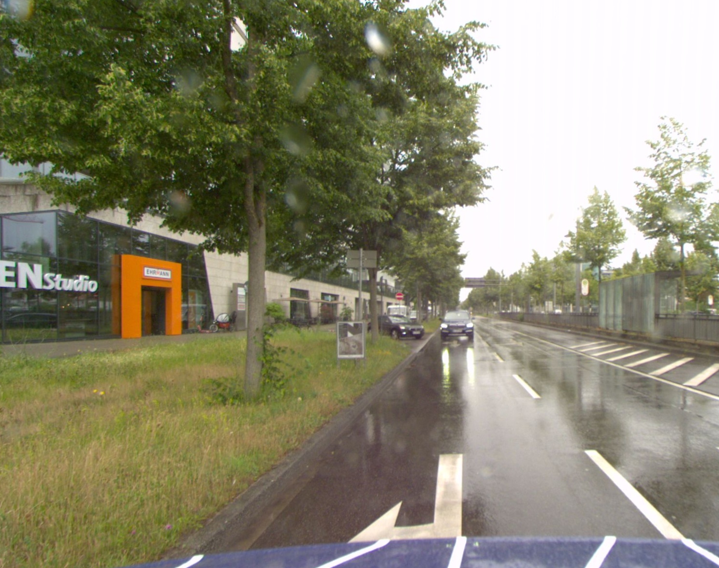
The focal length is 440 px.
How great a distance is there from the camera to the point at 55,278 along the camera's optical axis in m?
20.9

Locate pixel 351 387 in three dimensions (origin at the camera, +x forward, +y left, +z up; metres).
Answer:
(8.79, 0.07, -2.04)

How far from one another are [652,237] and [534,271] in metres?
29.3

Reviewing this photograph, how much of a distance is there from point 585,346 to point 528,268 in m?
28.0

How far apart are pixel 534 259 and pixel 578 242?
1969 centimetres

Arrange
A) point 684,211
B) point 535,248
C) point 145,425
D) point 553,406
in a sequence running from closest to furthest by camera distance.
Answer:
point 145,425
point 553,406
point 684,211
point 535,248

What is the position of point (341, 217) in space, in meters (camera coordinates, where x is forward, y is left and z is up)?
(9.24, 0.25, 1.31)

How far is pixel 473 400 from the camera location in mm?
7960

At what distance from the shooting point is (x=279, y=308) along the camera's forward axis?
39.0m

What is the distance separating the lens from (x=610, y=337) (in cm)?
1990

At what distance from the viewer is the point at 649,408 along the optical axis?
6.28m

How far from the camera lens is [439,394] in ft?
28.9

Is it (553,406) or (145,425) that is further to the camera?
(553,406)

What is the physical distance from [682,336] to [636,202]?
5336mm

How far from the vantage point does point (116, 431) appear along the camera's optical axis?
5716mm

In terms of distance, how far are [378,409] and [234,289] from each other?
27.4 meters

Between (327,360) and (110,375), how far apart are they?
4.70 m

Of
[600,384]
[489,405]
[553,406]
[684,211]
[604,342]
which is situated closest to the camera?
[553,406]

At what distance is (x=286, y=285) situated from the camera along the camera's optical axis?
4390cm

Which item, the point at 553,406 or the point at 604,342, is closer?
the point at 553,406

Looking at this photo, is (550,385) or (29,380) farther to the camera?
(29,380)

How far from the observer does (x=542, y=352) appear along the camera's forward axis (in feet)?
51.6

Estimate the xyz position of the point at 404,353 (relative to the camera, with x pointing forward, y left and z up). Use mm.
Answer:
(15943, -1777, -2516)
